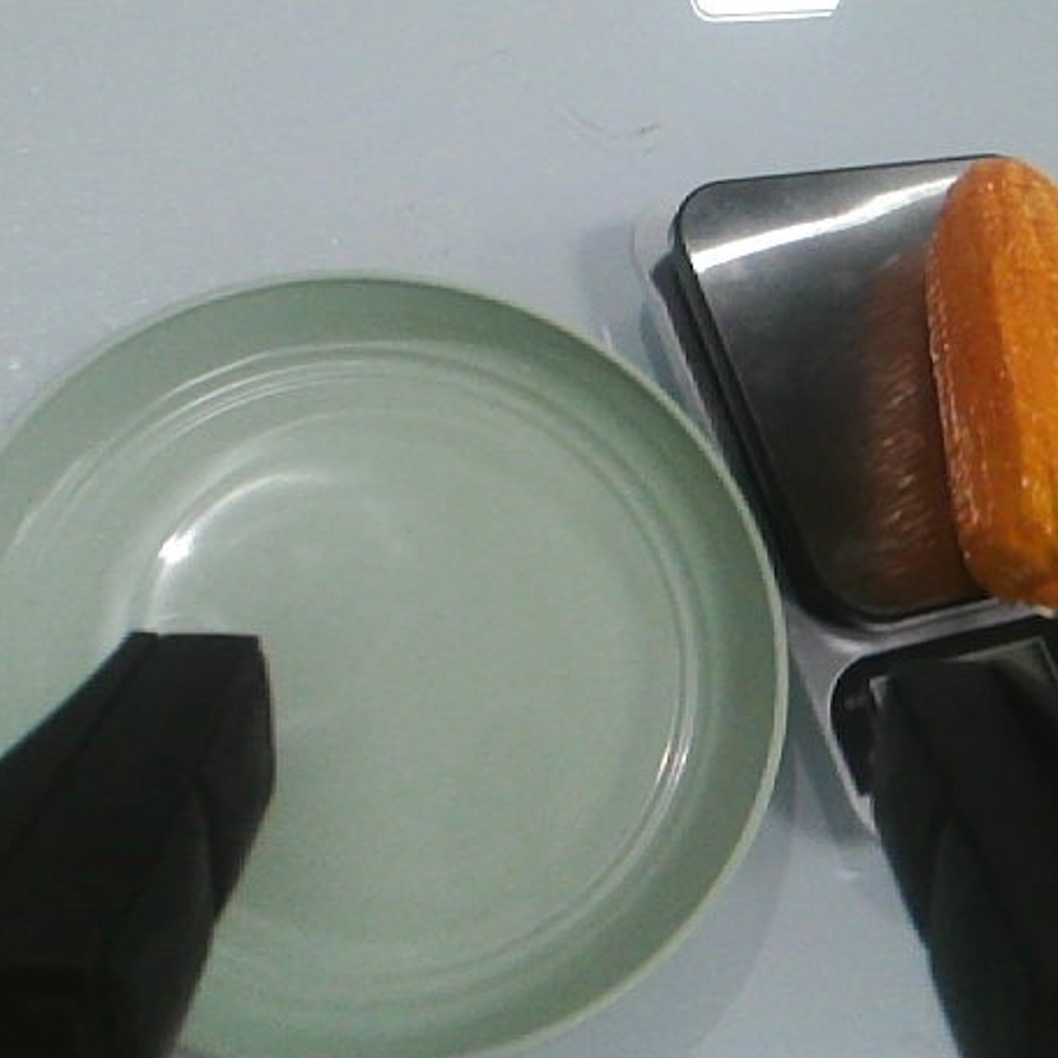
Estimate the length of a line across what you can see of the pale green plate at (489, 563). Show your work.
Real size ≈ 19.2 cm
Edges: (86, 367), (654, 957)
Apparent size = sqrt((654 - 86)^2 + (957 - 367)^2) = 819 px
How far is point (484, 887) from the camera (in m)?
0.27
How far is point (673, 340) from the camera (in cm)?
33.0
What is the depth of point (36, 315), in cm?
31.8
